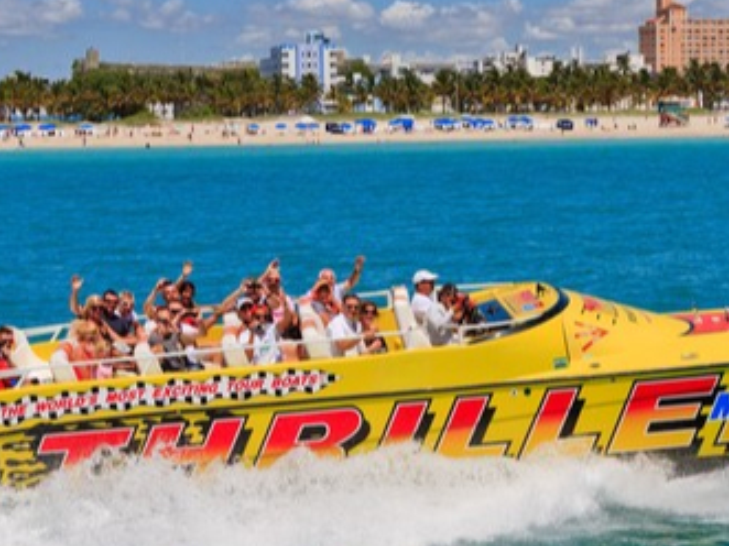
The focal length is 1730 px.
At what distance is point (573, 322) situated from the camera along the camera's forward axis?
12788 millimetres

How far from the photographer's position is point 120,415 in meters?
12.4

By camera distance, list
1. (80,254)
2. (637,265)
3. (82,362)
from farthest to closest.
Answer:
(80,254) > (637,265) > (82,362)

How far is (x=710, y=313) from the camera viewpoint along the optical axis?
1412cm

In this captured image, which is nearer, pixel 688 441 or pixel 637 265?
pixel 688 441

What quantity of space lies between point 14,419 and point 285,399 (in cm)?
191

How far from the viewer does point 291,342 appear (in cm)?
1226

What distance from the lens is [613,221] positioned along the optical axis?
49.6 m

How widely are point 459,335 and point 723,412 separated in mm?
2040

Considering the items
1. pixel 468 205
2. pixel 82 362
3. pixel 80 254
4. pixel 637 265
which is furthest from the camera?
pixel 468 205

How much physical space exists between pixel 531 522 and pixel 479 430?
2.64ft

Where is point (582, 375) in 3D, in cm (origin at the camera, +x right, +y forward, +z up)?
(157, 1244, -74)

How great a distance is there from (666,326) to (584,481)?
1.47m

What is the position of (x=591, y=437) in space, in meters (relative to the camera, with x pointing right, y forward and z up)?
(1.66, 12.60, -1.20)

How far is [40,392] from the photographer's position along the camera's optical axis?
1237 cm

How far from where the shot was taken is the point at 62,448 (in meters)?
12.4

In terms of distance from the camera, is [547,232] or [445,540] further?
[547,232]

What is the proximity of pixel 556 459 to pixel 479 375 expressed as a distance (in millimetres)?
860

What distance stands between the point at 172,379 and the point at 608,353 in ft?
10.4

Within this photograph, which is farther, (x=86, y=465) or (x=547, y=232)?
(x=547, y=232)

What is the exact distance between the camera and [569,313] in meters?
12.9

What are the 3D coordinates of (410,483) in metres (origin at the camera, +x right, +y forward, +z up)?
(0.34, 12.60, -1.53)

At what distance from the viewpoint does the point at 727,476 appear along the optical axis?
13125 millimetres
